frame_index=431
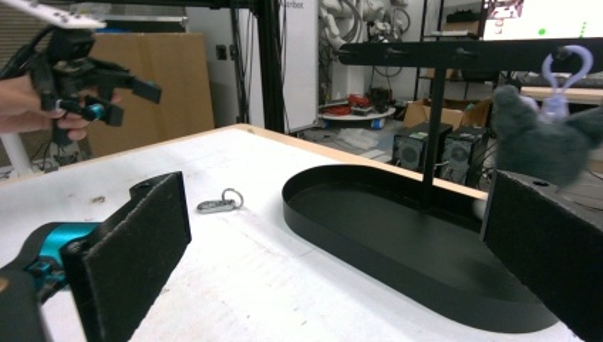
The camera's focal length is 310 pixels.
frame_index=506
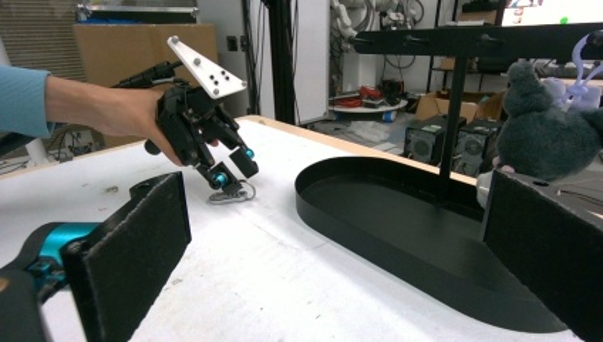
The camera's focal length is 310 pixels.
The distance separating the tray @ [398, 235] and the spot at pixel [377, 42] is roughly 21.1 centimetres.
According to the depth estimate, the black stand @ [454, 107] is 31.6 centimetres from the camera.
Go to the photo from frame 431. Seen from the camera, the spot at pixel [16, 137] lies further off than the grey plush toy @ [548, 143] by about 161.6 centimetres.
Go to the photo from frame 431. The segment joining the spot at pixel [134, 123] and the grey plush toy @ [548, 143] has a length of 207.4 centimetres.
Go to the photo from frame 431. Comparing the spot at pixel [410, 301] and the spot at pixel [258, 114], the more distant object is the spot at pixel [258, 114].
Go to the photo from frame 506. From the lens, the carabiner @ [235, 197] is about 39.5 centimetres away.
